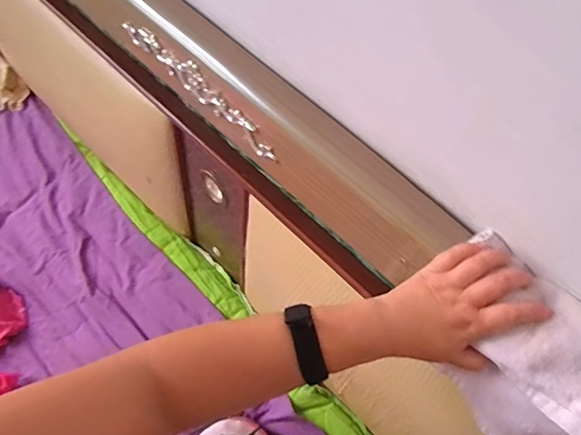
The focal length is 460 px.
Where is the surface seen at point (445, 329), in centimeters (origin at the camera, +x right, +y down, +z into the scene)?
(13.9, 9.9, 39.8)

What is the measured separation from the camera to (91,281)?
1069 millimetres

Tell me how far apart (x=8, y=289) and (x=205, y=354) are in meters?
0.921

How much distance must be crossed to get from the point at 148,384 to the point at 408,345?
0.212 meters

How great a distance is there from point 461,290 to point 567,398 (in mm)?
121

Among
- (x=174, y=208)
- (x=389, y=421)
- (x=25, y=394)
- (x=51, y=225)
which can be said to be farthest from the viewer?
(x=51, y=225)

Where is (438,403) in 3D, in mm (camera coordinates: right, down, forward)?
(208, 261, 629)

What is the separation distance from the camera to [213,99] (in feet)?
1.930

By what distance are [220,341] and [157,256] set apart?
28.38 inches

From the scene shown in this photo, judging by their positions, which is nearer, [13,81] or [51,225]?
[51,225]

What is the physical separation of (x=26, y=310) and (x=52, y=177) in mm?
312

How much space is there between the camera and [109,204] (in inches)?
43.62

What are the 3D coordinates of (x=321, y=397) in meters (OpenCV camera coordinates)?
(0.063, 0.342, 0.879)

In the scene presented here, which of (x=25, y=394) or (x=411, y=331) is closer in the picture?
(x=25, y=394)

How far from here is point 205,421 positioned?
0.361 metres

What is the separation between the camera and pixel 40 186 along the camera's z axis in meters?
1.197

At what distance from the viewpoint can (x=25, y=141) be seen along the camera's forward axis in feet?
4.092

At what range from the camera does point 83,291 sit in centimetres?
106.7

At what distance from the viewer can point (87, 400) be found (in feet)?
1.045

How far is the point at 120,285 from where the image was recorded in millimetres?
1049

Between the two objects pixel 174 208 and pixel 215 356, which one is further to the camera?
pixel 174 208

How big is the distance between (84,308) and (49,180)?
337 millimetres

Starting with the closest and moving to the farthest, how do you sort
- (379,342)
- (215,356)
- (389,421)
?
(215,356) → (379,342) → (389,421)
